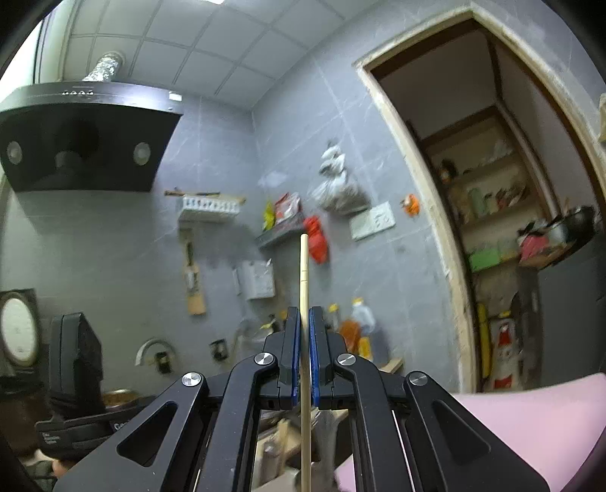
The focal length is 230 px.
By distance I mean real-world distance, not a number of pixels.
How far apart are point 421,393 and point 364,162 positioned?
88.5cm

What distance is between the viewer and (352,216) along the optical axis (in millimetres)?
861

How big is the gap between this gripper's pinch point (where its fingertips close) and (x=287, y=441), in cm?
43.6

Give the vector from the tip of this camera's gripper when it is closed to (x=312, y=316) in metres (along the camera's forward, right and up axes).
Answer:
(-0.016, 0.005, 0.005)

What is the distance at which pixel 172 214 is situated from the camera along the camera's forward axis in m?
0.86

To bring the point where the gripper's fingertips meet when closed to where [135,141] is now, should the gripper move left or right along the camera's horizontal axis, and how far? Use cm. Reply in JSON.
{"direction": "left", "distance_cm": 51.5}

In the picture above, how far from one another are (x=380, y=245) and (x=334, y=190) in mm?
256

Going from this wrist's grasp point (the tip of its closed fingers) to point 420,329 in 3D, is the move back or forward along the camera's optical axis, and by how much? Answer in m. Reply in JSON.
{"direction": "forward", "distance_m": 0.548}

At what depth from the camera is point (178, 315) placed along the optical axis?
76.8 cm

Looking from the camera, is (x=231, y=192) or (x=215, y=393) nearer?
(x=215, y=393)

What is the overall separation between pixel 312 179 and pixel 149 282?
802 mm

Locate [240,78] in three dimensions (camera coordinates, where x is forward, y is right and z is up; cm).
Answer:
(111.0, -37.1, 107.9)

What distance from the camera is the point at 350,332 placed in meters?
0.75

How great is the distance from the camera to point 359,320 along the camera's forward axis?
0.76m

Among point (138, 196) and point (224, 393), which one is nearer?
point (224, 393)

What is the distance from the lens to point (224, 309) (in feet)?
2.96

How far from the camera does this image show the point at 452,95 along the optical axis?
1.30 m

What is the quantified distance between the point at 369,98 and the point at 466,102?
1402 mm

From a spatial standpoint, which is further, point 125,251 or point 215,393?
point 125,251

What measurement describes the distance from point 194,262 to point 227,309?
0.774 feet

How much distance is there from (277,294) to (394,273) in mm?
566

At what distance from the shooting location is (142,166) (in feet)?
2.13

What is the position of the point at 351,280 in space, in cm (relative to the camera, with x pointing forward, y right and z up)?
(87.5, 19.4, -10.5)

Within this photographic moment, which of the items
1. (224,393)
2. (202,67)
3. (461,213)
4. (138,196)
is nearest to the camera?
(224,393)

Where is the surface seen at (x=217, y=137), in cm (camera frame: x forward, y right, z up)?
(113.9, -47.0, 65.0)

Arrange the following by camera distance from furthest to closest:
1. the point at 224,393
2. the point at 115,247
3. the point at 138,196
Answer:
the point at 138,196 → the point at 115,247 → the point at 224,393

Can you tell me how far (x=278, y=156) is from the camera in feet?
3.86
